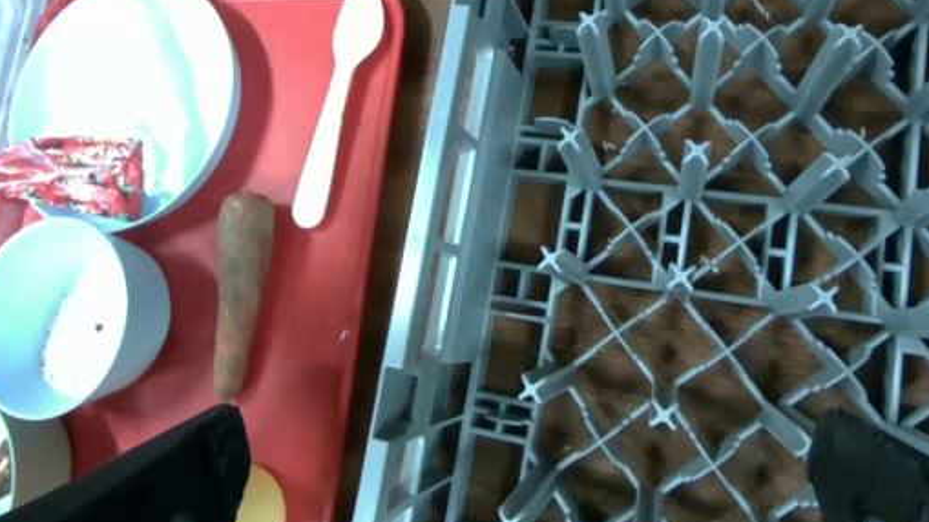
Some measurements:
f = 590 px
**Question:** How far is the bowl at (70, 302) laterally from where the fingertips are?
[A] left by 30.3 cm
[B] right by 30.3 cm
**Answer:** [A]

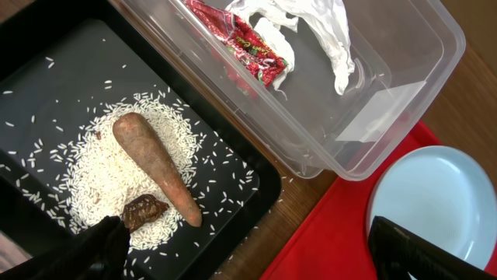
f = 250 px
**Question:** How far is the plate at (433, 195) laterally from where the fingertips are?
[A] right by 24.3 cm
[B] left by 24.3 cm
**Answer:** [A]

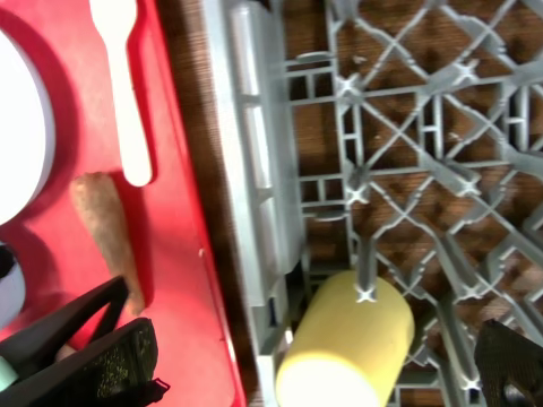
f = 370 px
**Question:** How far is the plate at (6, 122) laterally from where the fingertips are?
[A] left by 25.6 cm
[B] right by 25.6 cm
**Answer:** [A]

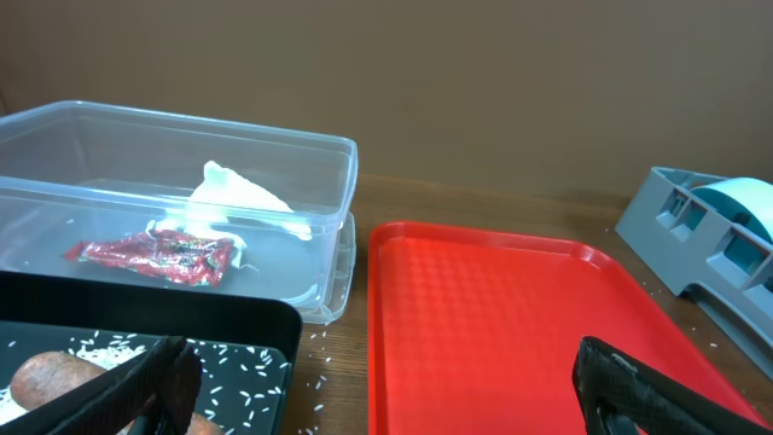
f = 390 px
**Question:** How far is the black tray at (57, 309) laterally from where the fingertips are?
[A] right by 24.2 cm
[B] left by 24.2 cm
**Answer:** [B]

